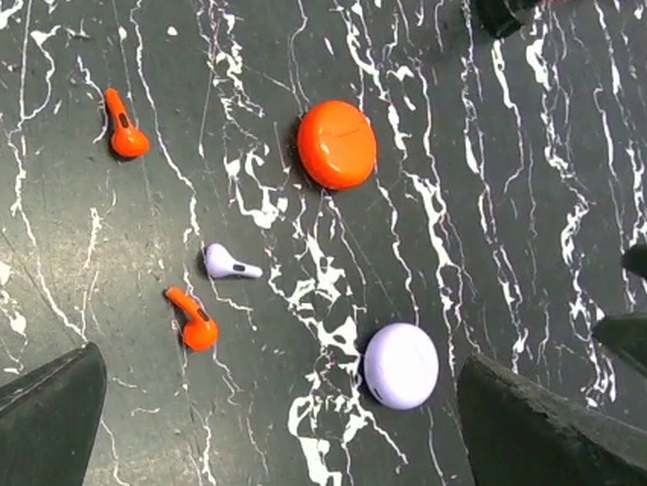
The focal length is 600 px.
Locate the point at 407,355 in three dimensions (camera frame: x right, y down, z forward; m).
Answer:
(0.047, 0.064, 0.339)

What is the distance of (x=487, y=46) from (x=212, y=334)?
32.0 cm

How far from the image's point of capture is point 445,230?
0.405 m

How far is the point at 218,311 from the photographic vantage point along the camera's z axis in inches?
11.52

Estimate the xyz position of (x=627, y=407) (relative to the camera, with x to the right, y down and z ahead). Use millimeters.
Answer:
(259, 140, 513)

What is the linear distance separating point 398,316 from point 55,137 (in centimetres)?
21.5

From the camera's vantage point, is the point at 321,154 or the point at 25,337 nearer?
the point at 25,337

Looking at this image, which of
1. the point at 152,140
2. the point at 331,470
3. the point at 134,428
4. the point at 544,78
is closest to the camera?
the point at 134,428

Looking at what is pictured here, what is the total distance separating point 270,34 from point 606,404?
0.393m

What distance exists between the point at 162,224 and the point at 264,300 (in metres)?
0.066

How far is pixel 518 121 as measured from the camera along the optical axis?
1.561 feet

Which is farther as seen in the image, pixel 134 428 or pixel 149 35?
pixel 149 35

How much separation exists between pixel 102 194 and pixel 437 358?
22.9 centimetres

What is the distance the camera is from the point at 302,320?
322 millimetres

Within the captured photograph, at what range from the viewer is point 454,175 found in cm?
41.9

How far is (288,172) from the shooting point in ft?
1.093

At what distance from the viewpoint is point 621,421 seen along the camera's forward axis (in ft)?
1.656

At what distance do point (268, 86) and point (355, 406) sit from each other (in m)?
0.185

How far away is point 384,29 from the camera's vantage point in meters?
0.399

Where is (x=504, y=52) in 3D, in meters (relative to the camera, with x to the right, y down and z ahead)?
(0.139, -0.146, 0.479)

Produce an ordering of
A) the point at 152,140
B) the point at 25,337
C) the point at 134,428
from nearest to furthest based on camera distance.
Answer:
the point at 25,337
the point at 134,428
the point at 152,140

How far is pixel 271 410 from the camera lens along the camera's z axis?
11.87 inches

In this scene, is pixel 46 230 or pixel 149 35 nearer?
pixel 46 230
